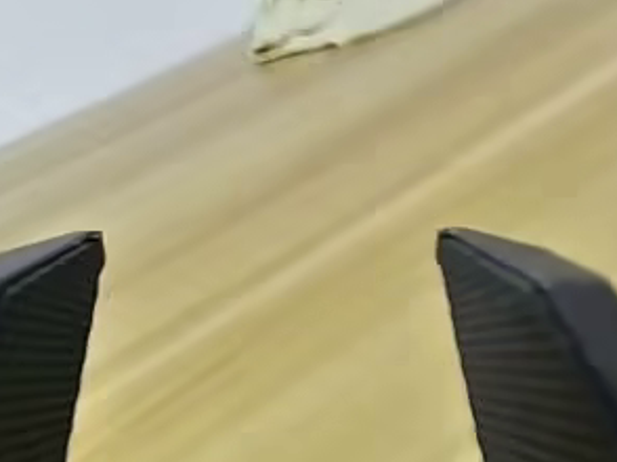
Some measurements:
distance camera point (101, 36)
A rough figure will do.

59 cm or so.

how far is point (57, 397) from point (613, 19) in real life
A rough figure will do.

Looks like 43 cm.

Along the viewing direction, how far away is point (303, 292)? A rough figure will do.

I'd estimate 26 cm.

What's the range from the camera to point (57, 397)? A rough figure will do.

Point (57, 397) sits about 9 cm away.

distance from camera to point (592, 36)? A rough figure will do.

The camera is 40 cm from point (592, 36).

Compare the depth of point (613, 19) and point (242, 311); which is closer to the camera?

It looks like point (242, 311) is nearer.

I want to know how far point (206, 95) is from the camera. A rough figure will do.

The depth is 54 cm.

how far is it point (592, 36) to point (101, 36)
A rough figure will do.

Estimated: 42 cm.

